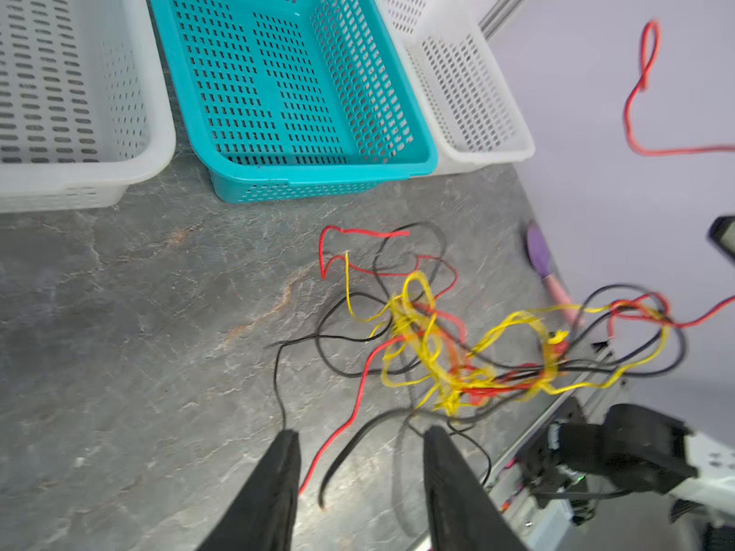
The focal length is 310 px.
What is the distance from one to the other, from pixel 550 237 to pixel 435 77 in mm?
418

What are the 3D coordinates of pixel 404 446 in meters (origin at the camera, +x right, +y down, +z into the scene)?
(0.041, 0.178, 0.350)

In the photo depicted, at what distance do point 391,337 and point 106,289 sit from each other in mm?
285

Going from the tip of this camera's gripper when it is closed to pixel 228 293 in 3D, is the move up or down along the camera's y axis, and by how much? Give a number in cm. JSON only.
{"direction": "up", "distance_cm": 3.3}

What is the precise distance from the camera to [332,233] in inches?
14.97

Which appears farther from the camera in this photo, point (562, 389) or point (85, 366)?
point (562, 389)

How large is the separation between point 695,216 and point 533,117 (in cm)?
34.5

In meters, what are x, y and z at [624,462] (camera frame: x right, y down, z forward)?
(0.308, 0.210, 0.387)

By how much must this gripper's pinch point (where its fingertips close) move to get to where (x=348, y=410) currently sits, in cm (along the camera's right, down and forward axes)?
(-1.6, 8.3, 23.1)

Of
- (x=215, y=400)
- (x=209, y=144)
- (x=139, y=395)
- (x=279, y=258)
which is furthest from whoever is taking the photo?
(x=279, y=258)

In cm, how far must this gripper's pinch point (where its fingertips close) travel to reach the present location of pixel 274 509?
3.0

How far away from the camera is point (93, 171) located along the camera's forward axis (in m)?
0.173

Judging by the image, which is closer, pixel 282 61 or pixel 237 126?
pixel 237 126

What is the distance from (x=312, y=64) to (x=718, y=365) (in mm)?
840

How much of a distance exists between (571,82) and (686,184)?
27.7 cm

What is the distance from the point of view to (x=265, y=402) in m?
0.284

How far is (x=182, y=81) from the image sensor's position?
0.217 meters

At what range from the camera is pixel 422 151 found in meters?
0.366

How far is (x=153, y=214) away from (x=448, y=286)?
14.80 inches

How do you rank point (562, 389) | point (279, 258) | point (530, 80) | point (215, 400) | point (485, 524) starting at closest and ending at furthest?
point (485, 524) < point (215, 400) < point (279, 258) < point (562, 389) < point (530, 80)

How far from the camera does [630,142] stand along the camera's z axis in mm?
595

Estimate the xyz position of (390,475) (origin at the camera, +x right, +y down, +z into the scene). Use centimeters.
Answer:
(2.4, 19.8, 33.1)

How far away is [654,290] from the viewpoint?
61.5cm

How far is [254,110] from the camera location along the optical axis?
0.369 metres

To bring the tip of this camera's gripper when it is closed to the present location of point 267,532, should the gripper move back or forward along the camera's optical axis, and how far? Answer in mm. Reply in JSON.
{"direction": "back", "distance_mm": 29}

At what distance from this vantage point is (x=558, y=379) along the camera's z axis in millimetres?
553

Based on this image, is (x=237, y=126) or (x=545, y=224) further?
(x=545, y=224)
